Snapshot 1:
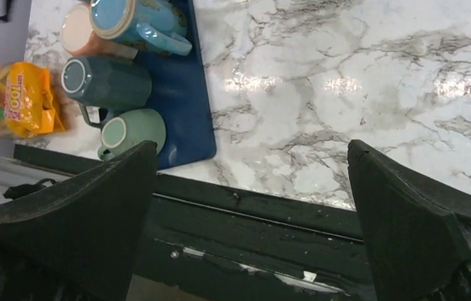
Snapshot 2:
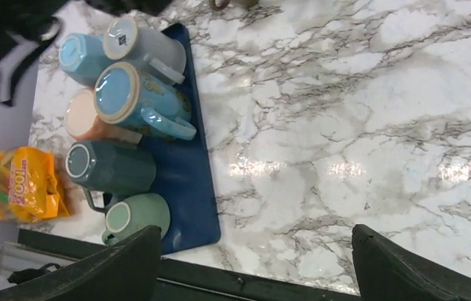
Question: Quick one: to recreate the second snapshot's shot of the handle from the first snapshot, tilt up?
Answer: yes

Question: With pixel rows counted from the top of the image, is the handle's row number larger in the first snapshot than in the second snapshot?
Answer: no

